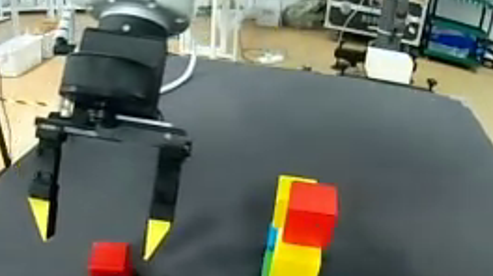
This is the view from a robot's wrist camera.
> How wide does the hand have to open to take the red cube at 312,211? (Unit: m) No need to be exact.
0.03 meters.
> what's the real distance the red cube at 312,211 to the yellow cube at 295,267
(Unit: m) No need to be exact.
0.04 meters.
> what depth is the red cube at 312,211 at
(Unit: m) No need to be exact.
0.24 meters.
